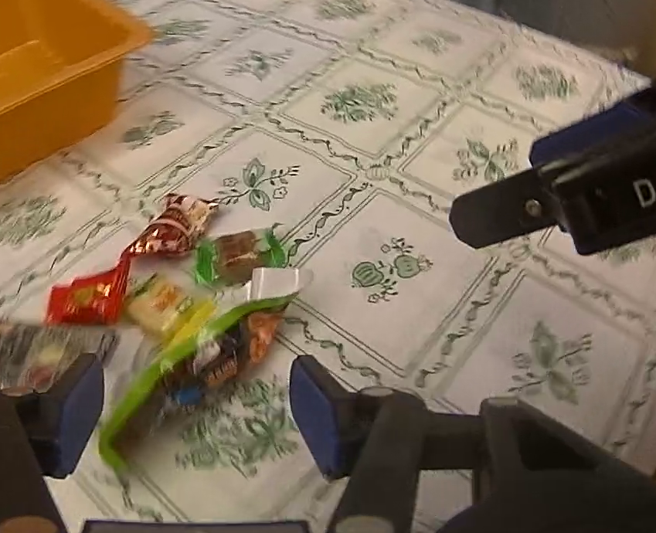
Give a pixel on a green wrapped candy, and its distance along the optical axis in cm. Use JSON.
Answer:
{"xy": [236, 259], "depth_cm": 25.6}

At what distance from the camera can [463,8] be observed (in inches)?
17.10

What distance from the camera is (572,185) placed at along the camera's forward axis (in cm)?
13.1

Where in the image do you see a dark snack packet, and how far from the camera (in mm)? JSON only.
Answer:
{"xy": [33, 351], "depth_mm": 209}

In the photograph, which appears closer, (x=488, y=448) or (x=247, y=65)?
(x=488, y=448)

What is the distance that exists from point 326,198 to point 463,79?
14.8 cm

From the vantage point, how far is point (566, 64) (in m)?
0.382

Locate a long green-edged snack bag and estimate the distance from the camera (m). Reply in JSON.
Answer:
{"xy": [206, 364], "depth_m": 0.208}

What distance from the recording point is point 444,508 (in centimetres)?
19.7

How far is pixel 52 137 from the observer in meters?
0.311

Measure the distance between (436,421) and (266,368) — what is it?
0.144m

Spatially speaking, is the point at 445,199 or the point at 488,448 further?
the point at 445,199

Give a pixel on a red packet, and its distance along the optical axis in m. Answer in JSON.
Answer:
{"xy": [89, 296], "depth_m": 0.232}

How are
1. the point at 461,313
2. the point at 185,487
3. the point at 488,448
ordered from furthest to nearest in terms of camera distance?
the point at 461,313
the point at 185,487
the point at 488,448

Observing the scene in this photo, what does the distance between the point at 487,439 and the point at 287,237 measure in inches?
7.93

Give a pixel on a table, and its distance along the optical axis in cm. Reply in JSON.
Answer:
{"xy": [406, 83], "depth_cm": 36.5}

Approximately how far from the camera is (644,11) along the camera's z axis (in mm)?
1036

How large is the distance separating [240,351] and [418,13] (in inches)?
13.05

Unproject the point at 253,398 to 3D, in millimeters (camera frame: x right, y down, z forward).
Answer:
(-29, 53, 226)

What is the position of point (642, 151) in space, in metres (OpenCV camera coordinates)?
(0.076, -0.025, 0.121)

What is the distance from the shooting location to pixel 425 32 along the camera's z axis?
40.9 centimetres

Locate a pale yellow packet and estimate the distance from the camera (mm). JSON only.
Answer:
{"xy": [160, 305], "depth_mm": 241}

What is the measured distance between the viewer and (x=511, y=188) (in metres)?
0.173
